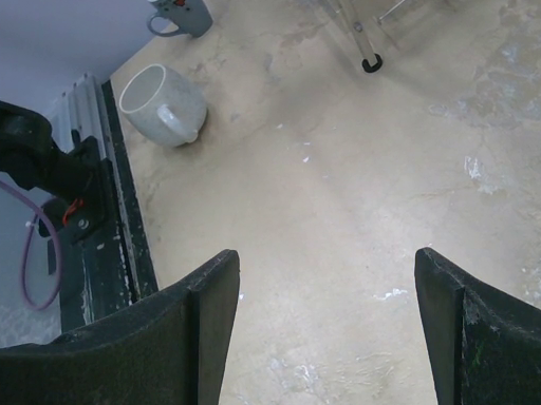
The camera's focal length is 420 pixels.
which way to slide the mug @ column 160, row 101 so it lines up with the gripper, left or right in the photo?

Right.

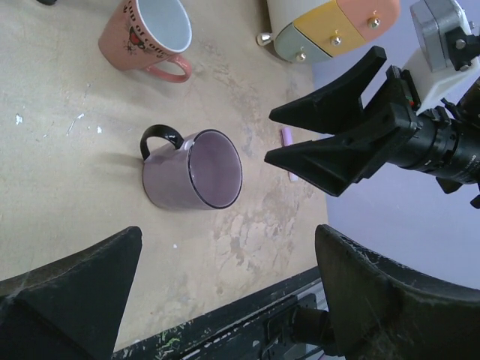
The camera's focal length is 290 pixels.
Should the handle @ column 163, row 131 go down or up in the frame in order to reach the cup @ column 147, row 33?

Up.

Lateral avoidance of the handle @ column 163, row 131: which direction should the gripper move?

Right.

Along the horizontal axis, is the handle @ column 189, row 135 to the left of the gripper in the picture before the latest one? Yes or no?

Yes.

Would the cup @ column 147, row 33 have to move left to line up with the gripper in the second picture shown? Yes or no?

No.

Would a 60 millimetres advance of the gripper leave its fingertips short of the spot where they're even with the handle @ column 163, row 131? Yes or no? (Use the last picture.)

Yes.

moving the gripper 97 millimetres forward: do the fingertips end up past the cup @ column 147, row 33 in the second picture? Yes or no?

No.

